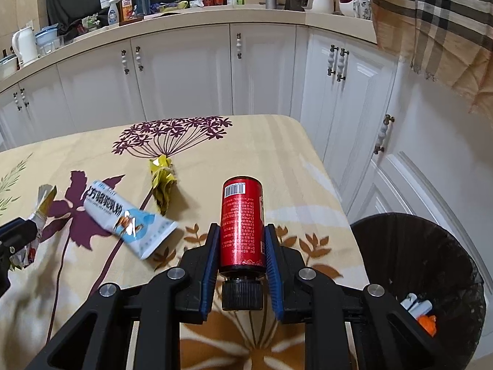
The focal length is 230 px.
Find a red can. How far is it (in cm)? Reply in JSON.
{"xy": [243, 220], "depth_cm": 10.8}
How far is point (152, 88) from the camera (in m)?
0.933
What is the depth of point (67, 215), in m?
0.187
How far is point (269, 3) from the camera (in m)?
1.087
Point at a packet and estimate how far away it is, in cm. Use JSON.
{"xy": [143, 230], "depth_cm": 15.8}
